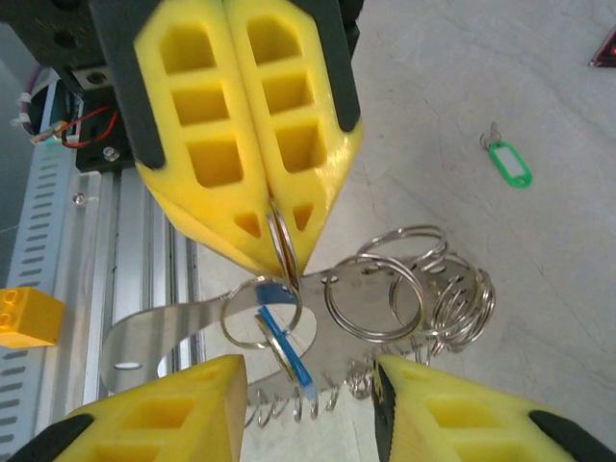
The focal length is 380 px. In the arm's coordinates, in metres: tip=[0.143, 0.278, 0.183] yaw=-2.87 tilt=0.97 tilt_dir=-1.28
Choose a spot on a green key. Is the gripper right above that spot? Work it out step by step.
Green key: at (510, 166)
Going straight down, the gripper lands at: (315, 417)
Error right in the image ≈ 0.171 m
Error up in the image ≈ 0.191 m
Image right, in the arm's axes = (cos(yaw), sin(yaw)) = (cos(-2.87), sin(-2.87)) = (-0.963, -0.268)
Image up, in the arm's axes = (-sin(yaw), cos(yaw)) = (0.268, -0.963)
Move = error right × image right + error up × image up = 0.171 × (-0.963, -0.268) + 0.191 × (0.268, -0.963) = (-0.113, -0.230) m
Target = tip + move = (0.143, 0.278) + (-0.113, -0.230) = (0.030, 0.048) m
Distance to move = √((-0.113)² + (-0.230)²) = 0.256 m
Lined up (within 0.02 m)? 0.256 ≥ 0.02, so no
